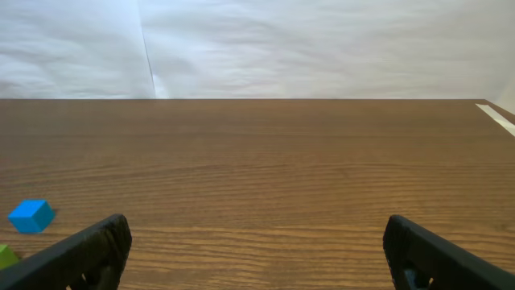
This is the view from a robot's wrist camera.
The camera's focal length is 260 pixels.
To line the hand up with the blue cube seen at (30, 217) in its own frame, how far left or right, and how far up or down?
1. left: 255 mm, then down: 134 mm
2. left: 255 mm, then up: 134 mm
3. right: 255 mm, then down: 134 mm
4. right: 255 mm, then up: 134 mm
1
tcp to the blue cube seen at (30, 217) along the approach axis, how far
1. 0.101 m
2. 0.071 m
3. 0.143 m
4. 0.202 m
3
